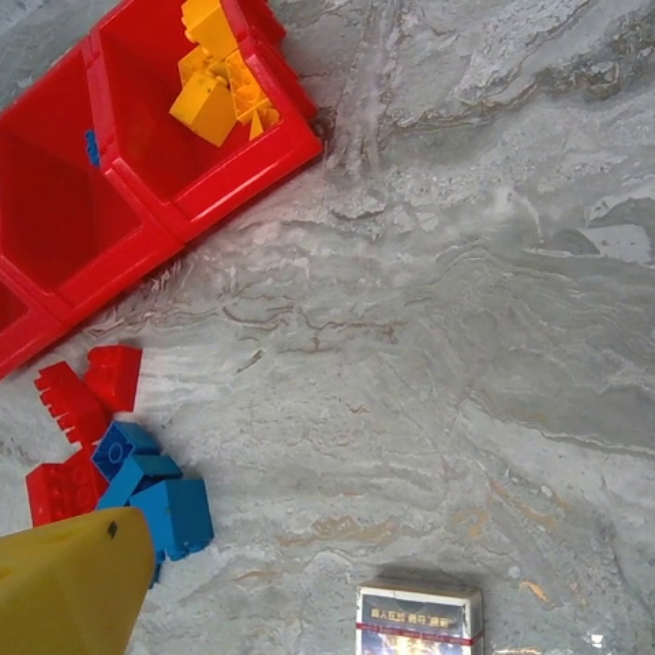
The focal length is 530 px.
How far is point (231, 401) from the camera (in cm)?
35.3
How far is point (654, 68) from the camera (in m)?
0.283
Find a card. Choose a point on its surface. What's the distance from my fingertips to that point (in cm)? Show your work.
Where the fingertips would meet: at (413, 529), depth ≈ 9.3 cm
Card: at (418, 622), depth ≈ 24.8 cm
Ahead = object depth - fingertip depth = 24.8 - 9.3 = 15.5 cm
Right of the fingertips ≈ 0.4 cm
Down from the fingertips ≈ 10.3 cm
Distance = √(ahead² + right² + down²) = √(15.5² + 0.4² + 10.3²) = 18.6 cm
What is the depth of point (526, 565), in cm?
25.2
